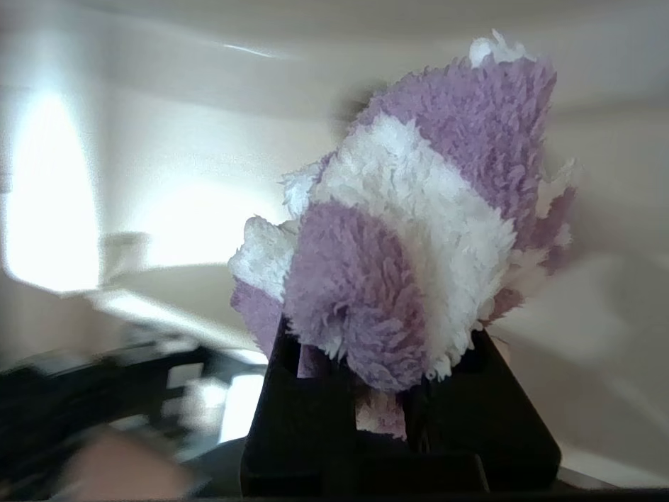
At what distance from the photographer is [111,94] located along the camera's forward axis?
484mm

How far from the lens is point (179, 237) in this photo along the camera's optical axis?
540 mm

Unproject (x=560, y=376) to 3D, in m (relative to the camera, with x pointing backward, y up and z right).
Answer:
(-0.346, -0.095, 0.172)

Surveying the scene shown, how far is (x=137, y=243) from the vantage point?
535mm

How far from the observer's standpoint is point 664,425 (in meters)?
0.303

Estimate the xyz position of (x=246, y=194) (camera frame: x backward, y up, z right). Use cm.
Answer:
(-53.0, 6.5, -10.2)

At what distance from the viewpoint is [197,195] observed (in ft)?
1.760

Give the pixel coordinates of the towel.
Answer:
[408, 227]

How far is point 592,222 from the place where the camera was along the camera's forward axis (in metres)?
0.342

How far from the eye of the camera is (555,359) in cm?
34.7

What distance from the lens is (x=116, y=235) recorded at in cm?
52.2
